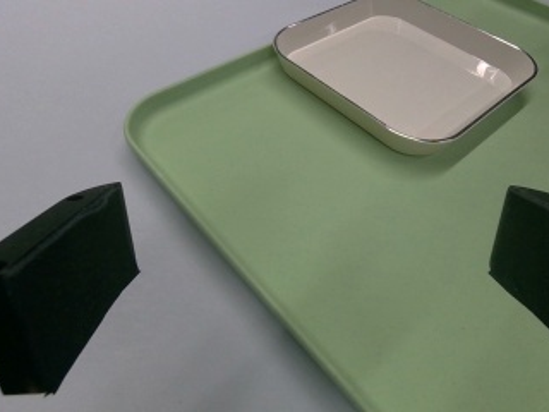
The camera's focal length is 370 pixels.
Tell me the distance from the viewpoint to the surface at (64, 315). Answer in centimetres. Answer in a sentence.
The depth is 7.0 centimetres.
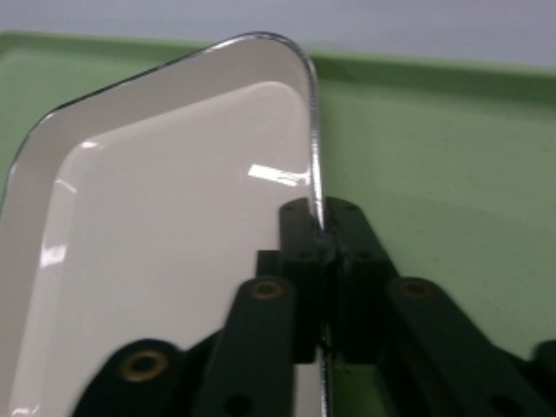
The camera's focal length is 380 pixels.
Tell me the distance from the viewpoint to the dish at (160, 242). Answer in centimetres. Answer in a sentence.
The depth is 13.7 centimetres.
